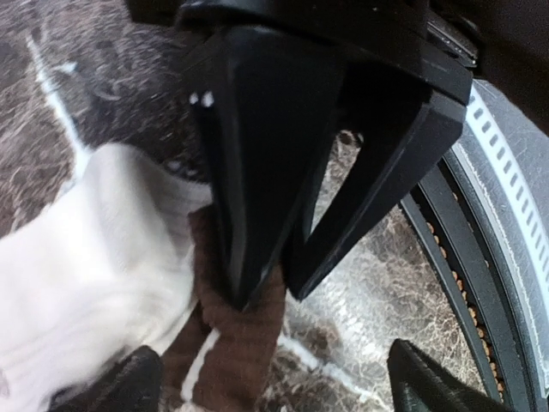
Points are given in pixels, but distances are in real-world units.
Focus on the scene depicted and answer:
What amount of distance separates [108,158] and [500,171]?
22.8 centimetres

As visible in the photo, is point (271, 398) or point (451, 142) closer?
point (451, 142)

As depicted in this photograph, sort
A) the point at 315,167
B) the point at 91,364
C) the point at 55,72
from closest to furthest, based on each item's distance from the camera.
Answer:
the point at 315,167 < the point at 91,364 < the point at 55,72

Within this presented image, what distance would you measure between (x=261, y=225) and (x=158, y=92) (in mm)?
90

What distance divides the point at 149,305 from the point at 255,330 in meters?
0.039

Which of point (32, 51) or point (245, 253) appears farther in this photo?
point (32, 51)

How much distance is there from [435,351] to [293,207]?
0.417ft

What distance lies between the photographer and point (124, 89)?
114 millimetres

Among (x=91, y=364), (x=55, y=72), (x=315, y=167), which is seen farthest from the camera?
(x=55, y=72)

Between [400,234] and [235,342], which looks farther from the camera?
[400,234]

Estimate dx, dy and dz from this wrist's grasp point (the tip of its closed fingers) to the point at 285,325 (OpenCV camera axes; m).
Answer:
(0.005, -0.007, 0.018)

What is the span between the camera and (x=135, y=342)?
94 mm

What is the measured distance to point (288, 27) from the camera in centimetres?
3.9

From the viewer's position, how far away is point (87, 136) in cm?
10.7

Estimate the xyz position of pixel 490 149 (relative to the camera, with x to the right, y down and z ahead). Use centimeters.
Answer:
(15.1, -3.9, 15.8)

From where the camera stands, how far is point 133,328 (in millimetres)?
94

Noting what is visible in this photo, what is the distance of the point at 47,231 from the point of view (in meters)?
0.095

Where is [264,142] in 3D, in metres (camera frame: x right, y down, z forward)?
(0.000, -0.011, 0.050)

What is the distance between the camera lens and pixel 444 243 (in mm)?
137

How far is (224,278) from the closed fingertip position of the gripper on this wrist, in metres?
0.035

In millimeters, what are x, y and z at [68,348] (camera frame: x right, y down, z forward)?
(-76, 54, 86)

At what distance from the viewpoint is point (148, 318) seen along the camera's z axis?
3.78 inches

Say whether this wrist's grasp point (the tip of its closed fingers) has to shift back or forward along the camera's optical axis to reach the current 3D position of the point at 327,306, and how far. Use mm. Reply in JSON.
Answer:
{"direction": "forward", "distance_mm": 24}

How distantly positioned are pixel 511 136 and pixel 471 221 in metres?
0.098

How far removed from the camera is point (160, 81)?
11.9cm

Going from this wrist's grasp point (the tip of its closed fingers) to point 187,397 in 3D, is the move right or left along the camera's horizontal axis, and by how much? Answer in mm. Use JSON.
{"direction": "left", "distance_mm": 34}
